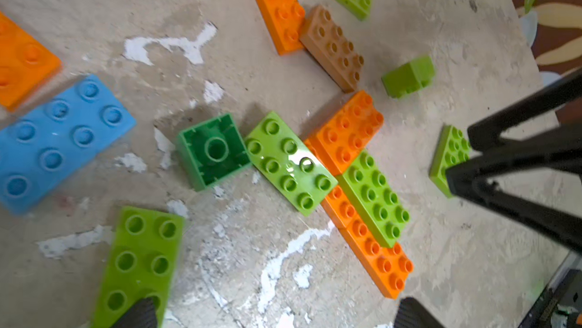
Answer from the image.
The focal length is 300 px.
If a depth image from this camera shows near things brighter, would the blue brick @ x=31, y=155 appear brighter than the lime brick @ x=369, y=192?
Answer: Yes.
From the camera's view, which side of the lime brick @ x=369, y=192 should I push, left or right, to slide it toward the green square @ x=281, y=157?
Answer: Right.
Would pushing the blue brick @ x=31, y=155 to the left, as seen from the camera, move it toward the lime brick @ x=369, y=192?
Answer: No.
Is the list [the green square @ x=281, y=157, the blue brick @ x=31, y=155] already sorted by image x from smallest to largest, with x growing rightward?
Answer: No.
